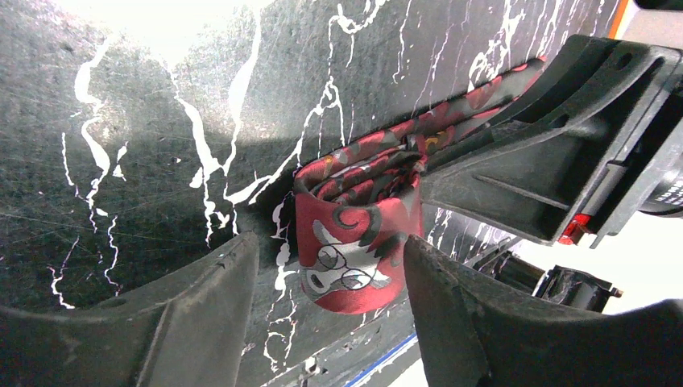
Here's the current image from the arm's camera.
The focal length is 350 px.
[request] how far away is the point at (x=560, y=217) from the camera in this shot
Use a full sentence.
[reply] Seen from the camera, the point at (x=560, y=217) lies at a depth of 177 millimeters.
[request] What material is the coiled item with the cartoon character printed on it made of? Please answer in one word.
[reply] Fabric
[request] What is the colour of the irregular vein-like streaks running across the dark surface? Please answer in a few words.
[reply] White
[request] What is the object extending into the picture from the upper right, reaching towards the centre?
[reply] It is a black mechanical gripper device.
